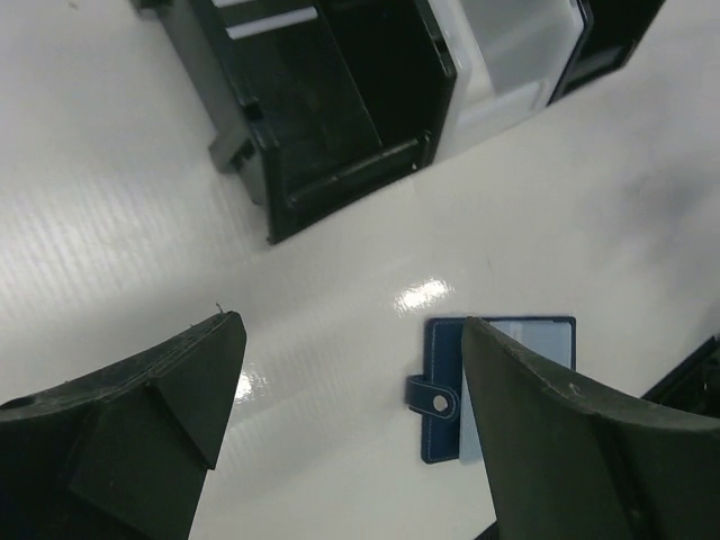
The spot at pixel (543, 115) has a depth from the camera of 37.7 centimeters.
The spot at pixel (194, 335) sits 11.6 centimeters from the camera.
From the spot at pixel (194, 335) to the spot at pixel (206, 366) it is 0.9 centimeters.
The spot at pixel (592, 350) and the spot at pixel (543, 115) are 21.5 centimeters apart.
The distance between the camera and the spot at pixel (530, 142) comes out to 36.8 centimeters.
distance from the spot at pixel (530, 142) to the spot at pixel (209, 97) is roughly 26.2 centimeters
